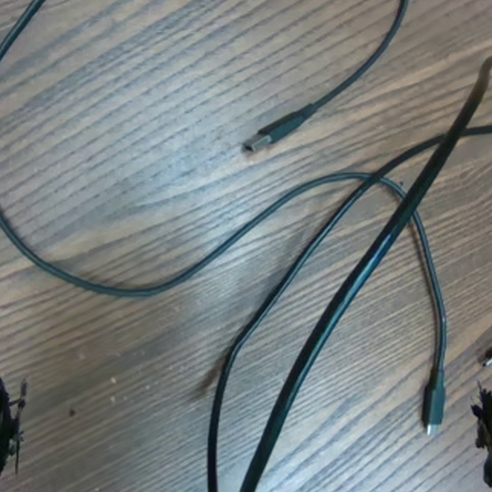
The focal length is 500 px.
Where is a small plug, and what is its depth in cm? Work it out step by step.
Location: (434, 396)
Edge pixels: (429, 434), (438, 372)
Size in the image = √((438 - 429)² + (434 - 372)²) = 63 px
True size ≈ 4.0 cm
Distance = focal length × true size / size in the image = 500 × 4.0 / 63 = 31.7 cm
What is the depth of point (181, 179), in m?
0.291
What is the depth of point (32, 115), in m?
0.277
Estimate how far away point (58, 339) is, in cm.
27.7
